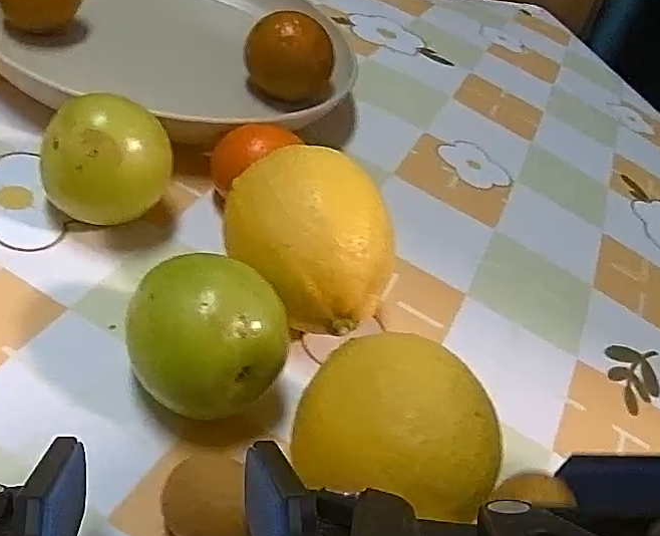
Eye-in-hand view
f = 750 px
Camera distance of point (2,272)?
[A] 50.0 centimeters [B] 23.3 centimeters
[B] 23.3 centimeters
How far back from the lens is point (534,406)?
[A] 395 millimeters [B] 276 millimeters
[B] 276 millimeters
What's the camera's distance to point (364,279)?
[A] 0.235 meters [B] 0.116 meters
[A] 0.235 meters
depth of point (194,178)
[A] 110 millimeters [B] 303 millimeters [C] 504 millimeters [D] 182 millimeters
[B] 303 millimeters
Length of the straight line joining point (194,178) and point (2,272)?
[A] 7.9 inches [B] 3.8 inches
[B] 3.8 inches
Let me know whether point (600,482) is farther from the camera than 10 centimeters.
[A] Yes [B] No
[A] Yes
